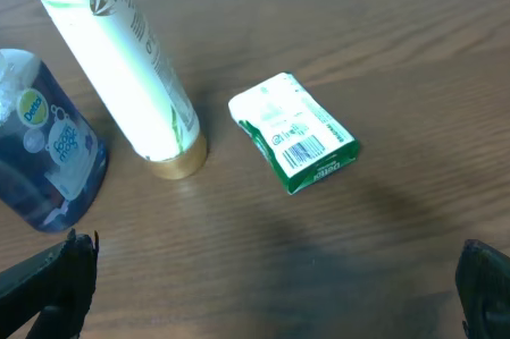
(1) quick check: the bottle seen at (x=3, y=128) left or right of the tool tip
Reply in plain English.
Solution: In this image, the bottle seen at (x=3, y=128) sits on the gripper's left.
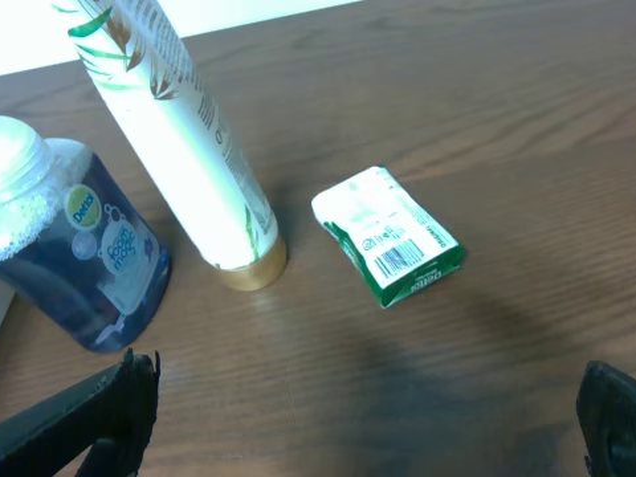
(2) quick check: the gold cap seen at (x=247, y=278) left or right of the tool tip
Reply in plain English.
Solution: In this image, the gold cap seen at (x=247, y=278) sits on the gripper's left.
